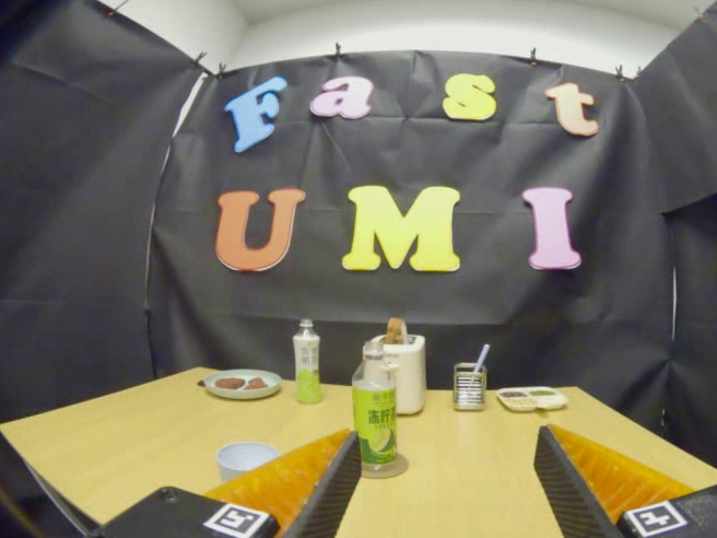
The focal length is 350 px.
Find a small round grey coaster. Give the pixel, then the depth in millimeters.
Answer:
[390,469], 413 millimeters

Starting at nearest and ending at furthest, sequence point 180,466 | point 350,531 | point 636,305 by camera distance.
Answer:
point 350,531, point 180,466, point 636,305

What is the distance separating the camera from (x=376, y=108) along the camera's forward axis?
3.616 feet

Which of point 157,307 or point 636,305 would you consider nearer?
point 636,305

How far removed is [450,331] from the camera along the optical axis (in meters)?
0.932

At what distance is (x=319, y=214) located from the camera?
1067 mm

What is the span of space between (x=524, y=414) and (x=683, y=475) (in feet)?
1.294

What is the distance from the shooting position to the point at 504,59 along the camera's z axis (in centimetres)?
105.5

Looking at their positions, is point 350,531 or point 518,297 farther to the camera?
point 518,297

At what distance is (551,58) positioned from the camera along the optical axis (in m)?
1.015

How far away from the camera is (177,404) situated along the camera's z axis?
63.8 centimetres

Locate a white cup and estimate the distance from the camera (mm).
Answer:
(244, 458), 307 mm

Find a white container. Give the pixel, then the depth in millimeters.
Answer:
(403, 370), 668 millimeters

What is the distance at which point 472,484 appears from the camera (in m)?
0.351

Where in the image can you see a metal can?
(469, 385)

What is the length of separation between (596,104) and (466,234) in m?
0.805

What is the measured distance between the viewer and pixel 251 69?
1.254 metres

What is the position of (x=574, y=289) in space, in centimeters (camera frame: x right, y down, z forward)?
(62.3, 6.1, 88.8)

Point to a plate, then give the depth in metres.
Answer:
[243, 384], 0.795 metres

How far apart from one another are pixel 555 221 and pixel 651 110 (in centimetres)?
67.3

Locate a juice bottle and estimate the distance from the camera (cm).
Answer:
(375, 423), 43.3 cm

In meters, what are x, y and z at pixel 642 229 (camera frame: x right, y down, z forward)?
(0.859, -0.166, 0.826)

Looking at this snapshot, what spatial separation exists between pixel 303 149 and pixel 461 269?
27.34 inches
